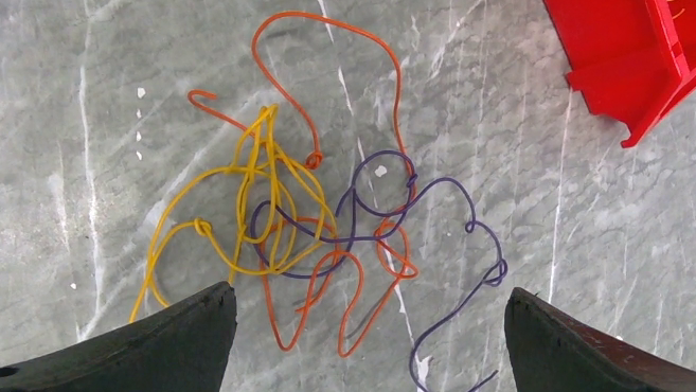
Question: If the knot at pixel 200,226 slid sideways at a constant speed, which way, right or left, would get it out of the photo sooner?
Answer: left

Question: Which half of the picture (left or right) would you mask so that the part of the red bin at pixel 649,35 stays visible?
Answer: left

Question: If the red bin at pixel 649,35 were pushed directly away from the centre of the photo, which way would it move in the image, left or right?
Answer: right

